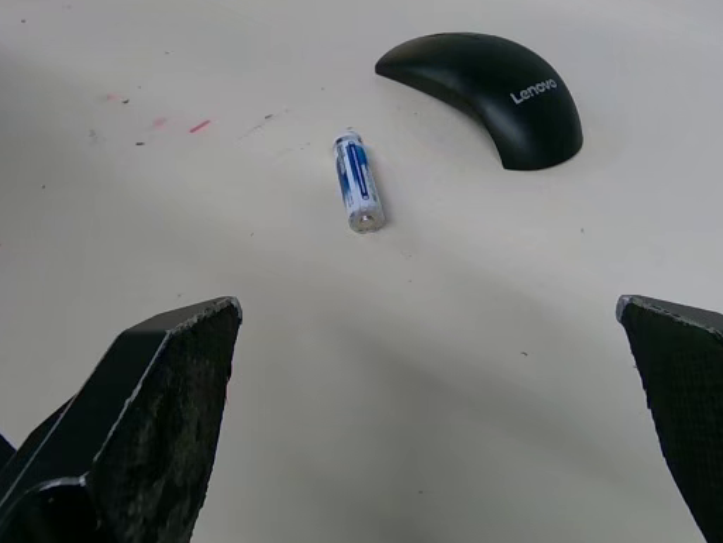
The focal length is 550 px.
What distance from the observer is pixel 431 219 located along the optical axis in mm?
209

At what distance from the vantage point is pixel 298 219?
21.0cm

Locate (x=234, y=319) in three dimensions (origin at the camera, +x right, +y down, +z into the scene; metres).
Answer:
(-0.023, 0.009, 0.102)

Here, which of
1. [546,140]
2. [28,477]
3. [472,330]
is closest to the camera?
[28,477]

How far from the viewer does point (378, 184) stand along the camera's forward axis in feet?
0.729

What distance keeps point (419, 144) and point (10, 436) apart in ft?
0.590

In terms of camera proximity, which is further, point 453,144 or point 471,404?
point 453,144

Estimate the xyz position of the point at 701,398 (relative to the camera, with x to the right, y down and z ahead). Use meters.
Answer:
(0.047, 0.017, 0.074)

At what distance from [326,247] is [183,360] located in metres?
0.128

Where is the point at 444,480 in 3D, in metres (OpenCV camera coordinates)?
(0.021, 0.053, 0.141)

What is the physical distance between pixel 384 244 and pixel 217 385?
0.118 meters

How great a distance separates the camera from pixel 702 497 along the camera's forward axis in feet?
0.245

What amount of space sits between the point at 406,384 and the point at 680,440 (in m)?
0.089

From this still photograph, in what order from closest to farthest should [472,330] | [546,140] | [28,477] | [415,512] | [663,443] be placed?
1. [28,477]
2. [663,443]
3. [415,512]
4. [472,330]
5. [546,140]

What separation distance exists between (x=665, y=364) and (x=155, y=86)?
26.0 centimetres

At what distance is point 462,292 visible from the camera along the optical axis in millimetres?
185

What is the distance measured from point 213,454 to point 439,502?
2.77 inches

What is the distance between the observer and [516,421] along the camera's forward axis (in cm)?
14.8

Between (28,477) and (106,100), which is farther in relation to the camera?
(106,100)

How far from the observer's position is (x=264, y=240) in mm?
203

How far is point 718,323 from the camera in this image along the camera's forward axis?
7.5 cm

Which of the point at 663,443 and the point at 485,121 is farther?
the point at 485,121

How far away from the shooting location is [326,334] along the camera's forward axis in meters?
0.174
